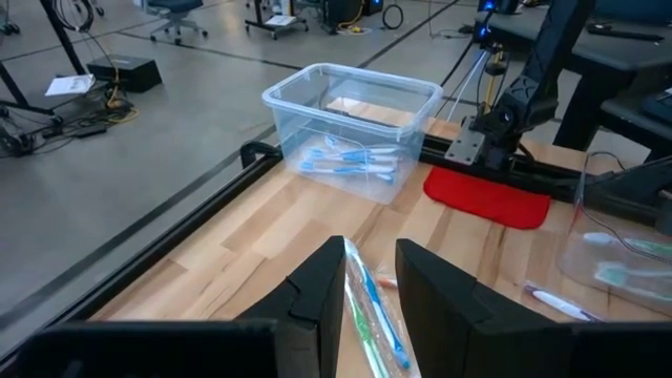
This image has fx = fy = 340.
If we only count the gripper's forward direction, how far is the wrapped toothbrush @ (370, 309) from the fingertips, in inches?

Around 9.2 in

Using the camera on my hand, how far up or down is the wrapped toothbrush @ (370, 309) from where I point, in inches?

Down by 8.3 in

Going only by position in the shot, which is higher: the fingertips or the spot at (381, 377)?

The fingertips

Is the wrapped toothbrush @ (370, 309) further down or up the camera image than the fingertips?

Down

